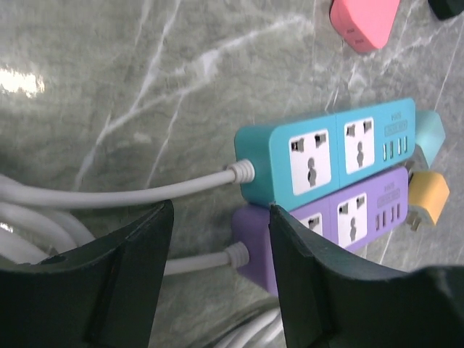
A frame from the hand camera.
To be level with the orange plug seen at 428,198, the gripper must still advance 8.0 centimeters.
